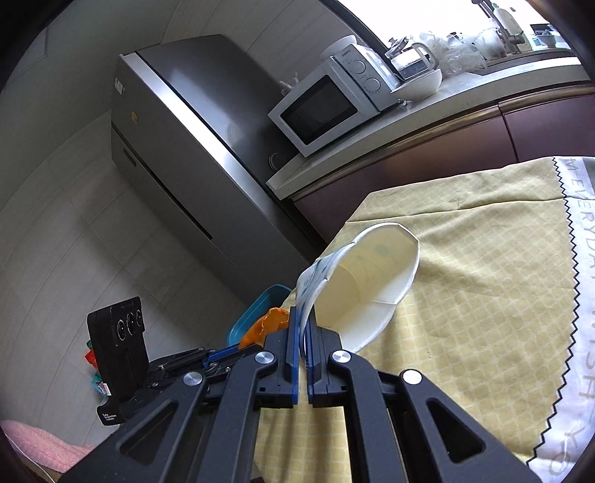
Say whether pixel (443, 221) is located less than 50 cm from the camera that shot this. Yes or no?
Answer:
yes
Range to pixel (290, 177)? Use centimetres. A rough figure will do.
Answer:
Depth: 80 cm.
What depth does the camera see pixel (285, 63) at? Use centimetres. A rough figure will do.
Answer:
85 cm, roughly.
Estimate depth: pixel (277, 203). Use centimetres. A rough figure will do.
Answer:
Its depth is about 82 cm.
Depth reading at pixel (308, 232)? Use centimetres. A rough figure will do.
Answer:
Maybe 89 cm.
